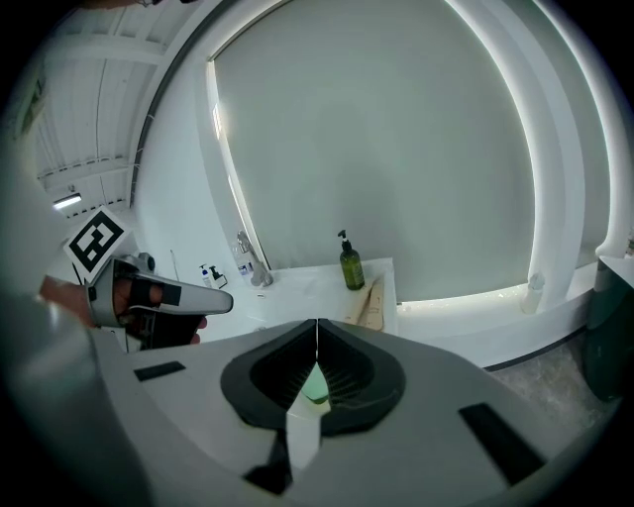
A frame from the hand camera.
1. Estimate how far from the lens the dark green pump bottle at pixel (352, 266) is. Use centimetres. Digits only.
41.9
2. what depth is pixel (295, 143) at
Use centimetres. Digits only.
61.0
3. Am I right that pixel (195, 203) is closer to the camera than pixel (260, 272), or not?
No.
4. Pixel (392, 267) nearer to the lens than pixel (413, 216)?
Yes.
